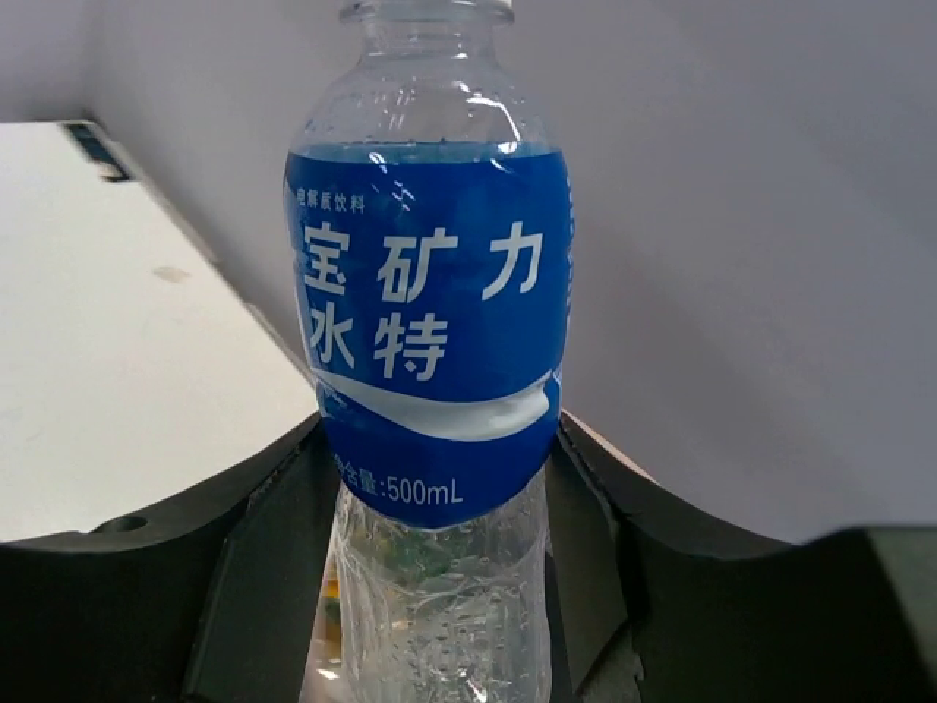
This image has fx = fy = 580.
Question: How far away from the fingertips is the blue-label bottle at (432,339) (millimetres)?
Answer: 52 millimetres

